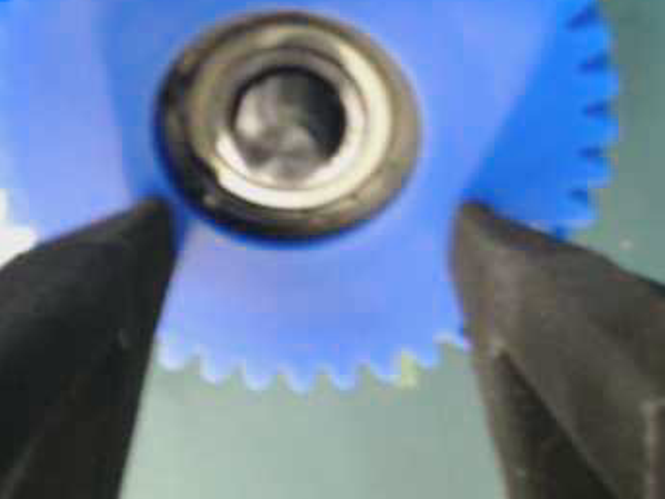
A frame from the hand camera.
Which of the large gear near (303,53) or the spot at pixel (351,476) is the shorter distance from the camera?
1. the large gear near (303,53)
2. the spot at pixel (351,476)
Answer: 1.
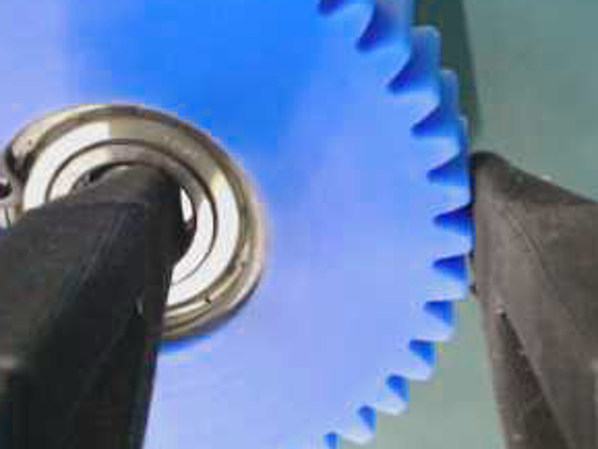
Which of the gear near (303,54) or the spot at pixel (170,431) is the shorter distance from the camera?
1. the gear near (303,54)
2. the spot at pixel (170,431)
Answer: 1.
